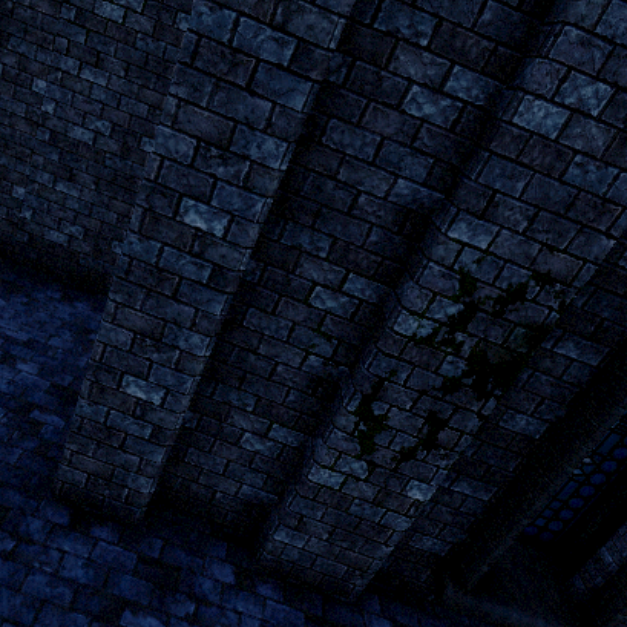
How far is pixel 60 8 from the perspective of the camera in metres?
5.11

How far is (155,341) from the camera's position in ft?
11.5

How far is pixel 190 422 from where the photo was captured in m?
4.24

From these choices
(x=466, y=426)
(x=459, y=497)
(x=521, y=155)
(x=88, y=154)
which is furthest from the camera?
(x=88, y=154)

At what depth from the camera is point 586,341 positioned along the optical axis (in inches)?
154

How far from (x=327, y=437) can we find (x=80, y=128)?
4893mm

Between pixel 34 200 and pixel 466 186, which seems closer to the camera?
pixel 466 186

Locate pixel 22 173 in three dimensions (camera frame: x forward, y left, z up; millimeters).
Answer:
(6036, 3966, 1887)

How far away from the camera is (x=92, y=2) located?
510 centimetres

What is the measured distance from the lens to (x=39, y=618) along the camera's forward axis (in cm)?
354

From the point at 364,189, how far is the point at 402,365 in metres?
1.27

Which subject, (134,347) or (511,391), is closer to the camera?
(134,347)

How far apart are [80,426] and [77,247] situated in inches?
141

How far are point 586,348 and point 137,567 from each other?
389 cm

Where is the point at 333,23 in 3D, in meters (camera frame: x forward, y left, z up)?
(2.57, -0.11, 1.60)

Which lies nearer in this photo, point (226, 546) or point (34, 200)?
point (226, 546)

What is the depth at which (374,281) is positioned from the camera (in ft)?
12.0

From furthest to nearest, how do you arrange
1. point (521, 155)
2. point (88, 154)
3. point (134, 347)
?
1. point (88, 154)
2. point (134, 347)
3. point (521, 155)

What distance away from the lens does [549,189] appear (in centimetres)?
307

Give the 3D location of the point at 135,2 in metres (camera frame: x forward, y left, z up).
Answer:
(5.13, 2.08, 3.65)

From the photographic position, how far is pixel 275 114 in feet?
9.13

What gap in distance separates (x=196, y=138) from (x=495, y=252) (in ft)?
6.59

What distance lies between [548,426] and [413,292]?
179 cm
